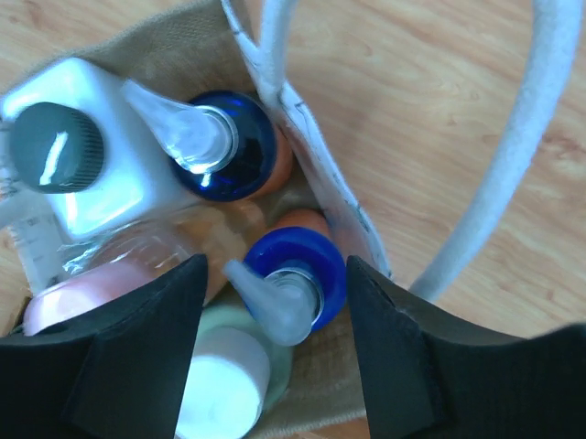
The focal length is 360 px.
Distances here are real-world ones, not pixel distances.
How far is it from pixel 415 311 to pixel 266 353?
0.116 metres

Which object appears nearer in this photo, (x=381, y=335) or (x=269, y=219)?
(x=381, y=335)

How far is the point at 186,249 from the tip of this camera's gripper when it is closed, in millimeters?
41

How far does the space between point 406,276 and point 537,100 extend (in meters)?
0.235

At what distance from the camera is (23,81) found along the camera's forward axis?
150mm

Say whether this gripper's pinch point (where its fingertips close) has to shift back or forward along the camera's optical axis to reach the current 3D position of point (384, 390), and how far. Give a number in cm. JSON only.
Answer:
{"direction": "back", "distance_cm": 5.7}

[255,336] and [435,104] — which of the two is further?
[435,104]

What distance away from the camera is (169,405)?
4.14 inches

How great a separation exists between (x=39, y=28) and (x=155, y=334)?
1.134 ft

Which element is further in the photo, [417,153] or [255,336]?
[417,153]

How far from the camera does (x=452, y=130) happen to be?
291 mm

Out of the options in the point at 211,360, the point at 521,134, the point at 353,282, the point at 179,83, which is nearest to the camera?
the point at 521,134

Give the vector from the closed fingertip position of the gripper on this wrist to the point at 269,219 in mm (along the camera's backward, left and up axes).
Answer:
(-151, 11, 17)

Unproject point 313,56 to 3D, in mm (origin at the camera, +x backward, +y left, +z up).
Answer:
(-293, -19, 133)

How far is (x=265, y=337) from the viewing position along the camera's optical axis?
19.2cm

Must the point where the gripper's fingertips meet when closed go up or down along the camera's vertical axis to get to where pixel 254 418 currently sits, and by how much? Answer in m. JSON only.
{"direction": "down", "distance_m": 0.075}

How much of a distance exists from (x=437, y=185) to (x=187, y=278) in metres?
0.239

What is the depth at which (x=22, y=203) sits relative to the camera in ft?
0.546

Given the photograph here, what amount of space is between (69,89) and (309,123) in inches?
4.02

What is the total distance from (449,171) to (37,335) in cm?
29.5

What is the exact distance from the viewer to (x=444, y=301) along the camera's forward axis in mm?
306

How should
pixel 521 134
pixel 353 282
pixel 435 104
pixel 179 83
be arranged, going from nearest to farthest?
1. pixel 521 134
2. pixel 353 282
3. pixel 179 83
4. pixel 435 104

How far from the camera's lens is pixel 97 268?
0.433ft

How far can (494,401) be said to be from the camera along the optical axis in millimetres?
49

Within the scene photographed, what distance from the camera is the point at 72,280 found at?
0.395 ft

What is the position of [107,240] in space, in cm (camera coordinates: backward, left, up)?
(-15.4, 7.9, -1.0)

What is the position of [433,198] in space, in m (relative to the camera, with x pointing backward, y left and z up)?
(-0.298, -0.120, 0.015)
